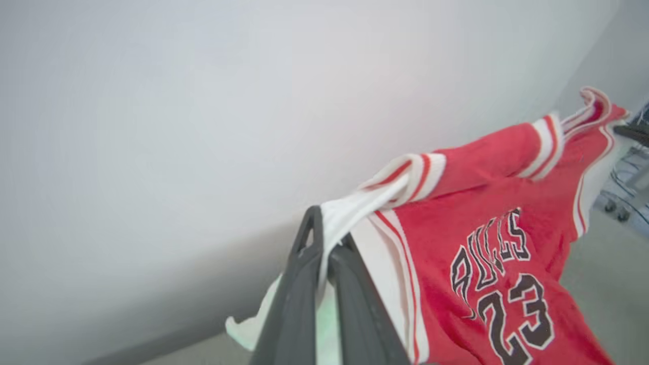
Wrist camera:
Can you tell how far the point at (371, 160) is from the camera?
approx. 31.6 centimetres
